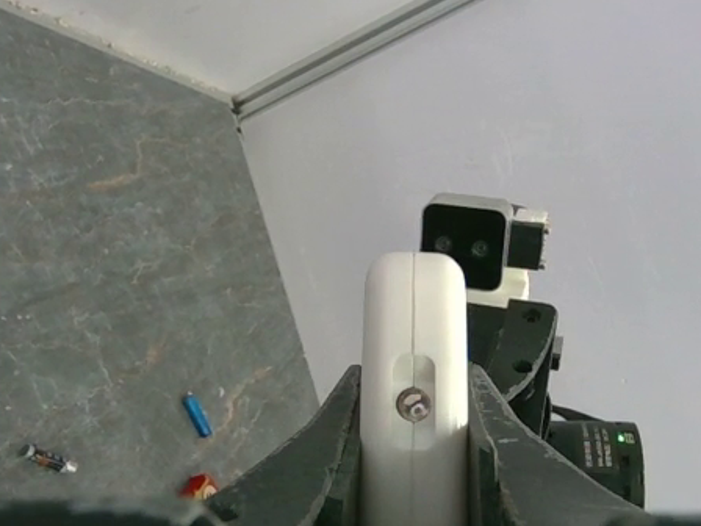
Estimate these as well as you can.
<question>Please tell me the depth of the dark battery at x=46, y=461 as seen from the camera.</question>
<answer>Roughly 51.6 cm.</answer>
<question>Where along the depth axis is the remote at x=415, y=323, counting from the camera?</question>
<answer>Roughly 10.9 cm.</answer>
<question>Guess how far the blue battery at x=197, y=414 is from the lens.</question>
<answer>Roughly 66.7 cm.</answer>
<question>does the spot at x=587, y=370 sit closer to the lens than the spot at x=17, y=58 does
Yes or no?</question>
<answer>No.</answer>
<question>How much distance separates the camera from the spot at x=673, y=390?</question>
<answer>Roughly 74.5 cm.</answer>
<question>Please estimate how far the remote at x=415, y=323 lies from the dark battery at x=46, y=461.</question>
<answer>Roughly 48.8 cm.</answer>
<question>I want to know how far the spot at x=13, y=201 is from the camera.</question>
<answer>Roughly 58.4 cm.</answer>
<question>What's the distance from my viewpoint to the spot at x=219, y=507?</question>
<answer>Roughly 7.6 cm.</answer>
